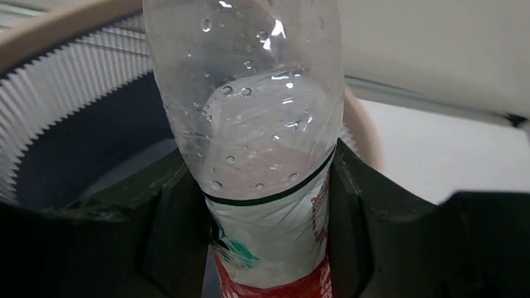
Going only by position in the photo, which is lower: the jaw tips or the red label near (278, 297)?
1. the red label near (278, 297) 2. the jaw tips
1
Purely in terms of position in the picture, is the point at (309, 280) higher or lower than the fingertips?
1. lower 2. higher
1
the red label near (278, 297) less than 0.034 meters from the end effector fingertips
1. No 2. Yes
1
